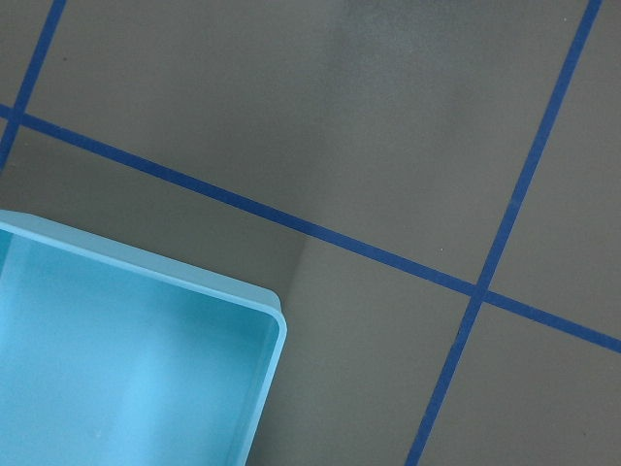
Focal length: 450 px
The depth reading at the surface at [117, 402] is 0.363 metres.
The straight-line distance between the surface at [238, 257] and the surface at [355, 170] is 0.119 metres.
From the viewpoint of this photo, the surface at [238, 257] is 0.365 metres away.
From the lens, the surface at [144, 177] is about 0.362 metres away.
